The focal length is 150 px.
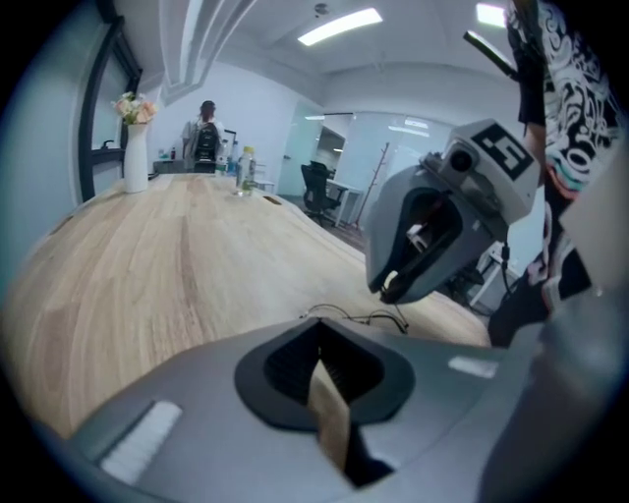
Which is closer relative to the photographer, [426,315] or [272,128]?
[426,315]

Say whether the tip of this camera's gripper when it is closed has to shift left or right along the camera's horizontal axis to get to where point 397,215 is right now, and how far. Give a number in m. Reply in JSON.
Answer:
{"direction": "right", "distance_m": 0.045}

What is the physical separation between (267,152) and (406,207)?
348.2 centimetres

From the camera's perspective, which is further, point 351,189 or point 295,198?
point 295,198

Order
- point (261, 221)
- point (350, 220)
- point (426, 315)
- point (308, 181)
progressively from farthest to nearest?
point (350, 220) > point (308, 181) > point (261, 221) > point (426, 315)

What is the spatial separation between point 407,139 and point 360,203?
59.73 inches

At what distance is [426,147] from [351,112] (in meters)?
1.82

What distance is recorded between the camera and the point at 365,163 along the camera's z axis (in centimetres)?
266.5

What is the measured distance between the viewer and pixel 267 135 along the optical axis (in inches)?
100.07

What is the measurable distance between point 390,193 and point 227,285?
7.58 inches

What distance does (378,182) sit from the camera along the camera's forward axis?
8.386 feet

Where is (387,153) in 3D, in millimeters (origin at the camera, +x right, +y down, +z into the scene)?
(1305, -1723, 2344)

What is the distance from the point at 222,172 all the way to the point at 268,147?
100.77 inches

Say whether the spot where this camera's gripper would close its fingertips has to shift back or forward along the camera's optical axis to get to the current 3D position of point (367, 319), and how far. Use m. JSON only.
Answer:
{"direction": "forward", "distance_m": 0.058}

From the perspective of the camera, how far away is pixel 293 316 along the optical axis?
0.487 ft

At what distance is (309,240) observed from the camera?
0.32 meters

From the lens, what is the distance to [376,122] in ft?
7.55

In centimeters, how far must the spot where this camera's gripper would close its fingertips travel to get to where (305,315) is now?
5.4

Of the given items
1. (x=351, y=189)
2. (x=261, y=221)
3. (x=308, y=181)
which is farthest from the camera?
(x=351, y=189)

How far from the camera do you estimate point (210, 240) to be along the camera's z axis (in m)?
0.22

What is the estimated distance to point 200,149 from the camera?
1191 millimetres

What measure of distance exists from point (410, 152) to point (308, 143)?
2350mm

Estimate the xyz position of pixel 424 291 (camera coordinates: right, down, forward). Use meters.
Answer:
(0.063, 0.027, 0.075)

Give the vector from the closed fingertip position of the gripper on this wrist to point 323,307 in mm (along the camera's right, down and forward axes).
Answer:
(0, 20, 62)

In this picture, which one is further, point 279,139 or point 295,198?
point 295,198

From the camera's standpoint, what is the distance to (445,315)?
0.641 ft

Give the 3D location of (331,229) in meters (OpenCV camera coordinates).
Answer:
(0.257, -0.305, 2.620)
